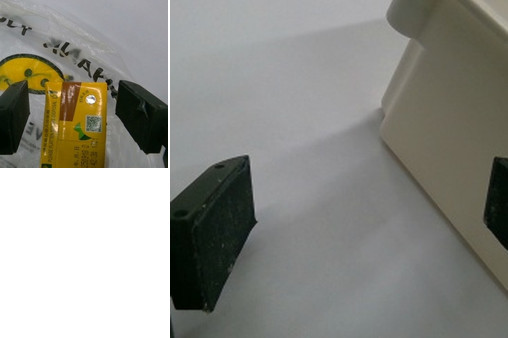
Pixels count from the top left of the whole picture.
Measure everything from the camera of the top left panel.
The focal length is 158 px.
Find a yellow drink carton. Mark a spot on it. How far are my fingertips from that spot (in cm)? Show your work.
Where the fingertips would meet: pixel (76, 95), depth ≈ 11.2 cm
Yellow drink carton: pixel (74, 141), depth ≈ 9.6 cm
Ahead = object depth − fingertip depth = 9.6 − 11.2 = -1.6 cm
Right of the fingertips ≈ -0.3 cm
Down from the fingertips ≈ 2.7 cm
Distance = √(ahead² + right² + down²) = √((-1.6)² + (-0.3)² + 2.7²) = 3.2 cm
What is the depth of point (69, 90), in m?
0.101
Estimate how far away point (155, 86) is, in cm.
20.3
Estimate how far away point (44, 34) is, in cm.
21.4
